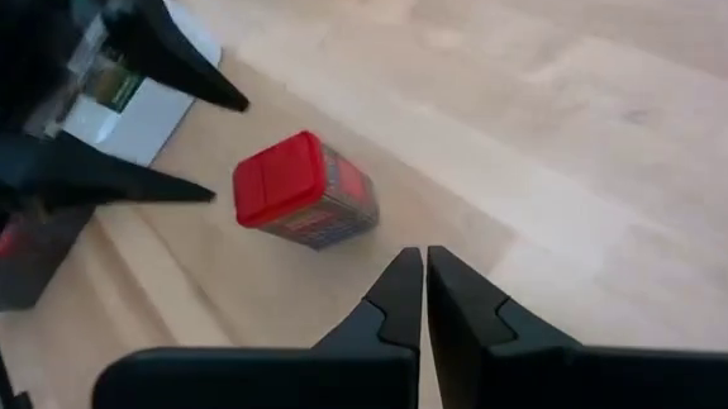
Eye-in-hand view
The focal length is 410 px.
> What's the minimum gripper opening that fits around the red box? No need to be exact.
About 3 in, judging by the image.
